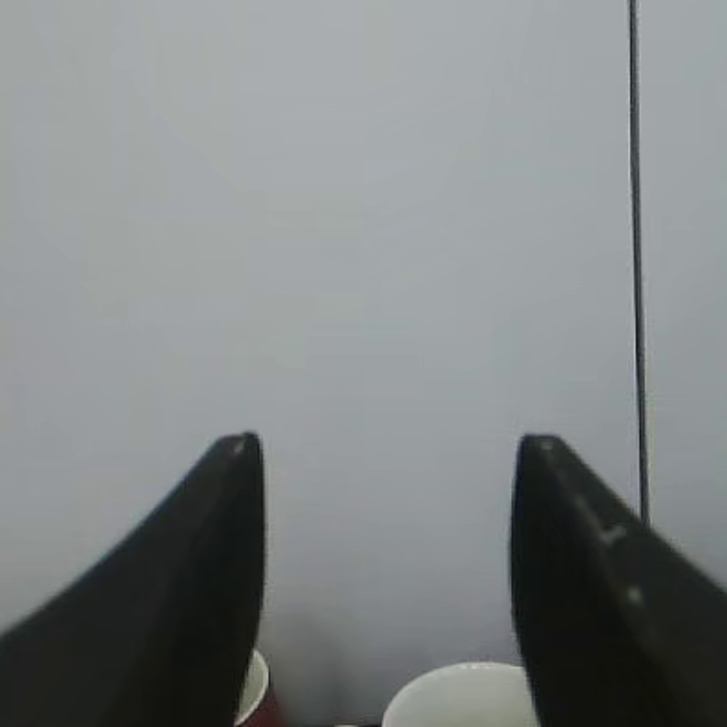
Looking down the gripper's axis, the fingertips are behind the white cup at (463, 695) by 20.1 cm.
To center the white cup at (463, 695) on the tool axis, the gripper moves 3.9 cm right and 24.3 cm down.
